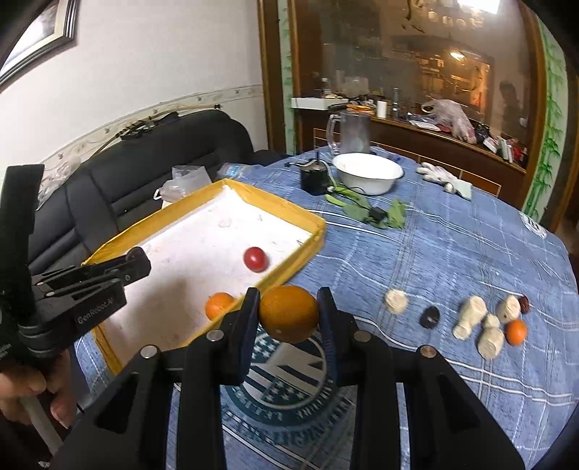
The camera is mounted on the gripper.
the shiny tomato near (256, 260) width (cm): 2.8
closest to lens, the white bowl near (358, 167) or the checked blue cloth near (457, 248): checked blue cloth
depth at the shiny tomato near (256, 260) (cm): 27.1
